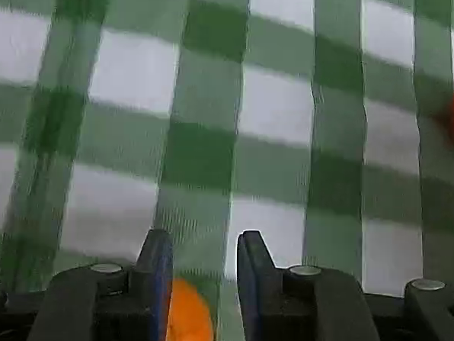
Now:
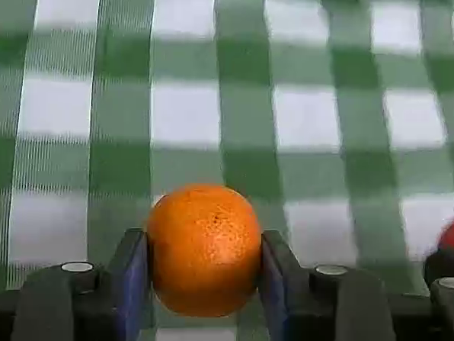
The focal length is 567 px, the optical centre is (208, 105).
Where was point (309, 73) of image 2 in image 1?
out of view
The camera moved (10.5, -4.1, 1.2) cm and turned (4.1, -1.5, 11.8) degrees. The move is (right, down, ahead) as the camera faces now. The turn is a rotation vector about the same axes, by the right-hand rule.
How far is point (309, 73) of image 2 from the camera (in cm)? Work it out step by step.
Match in image 1: out of view, so can't triangulate
Depth ≈ 29.4 cm
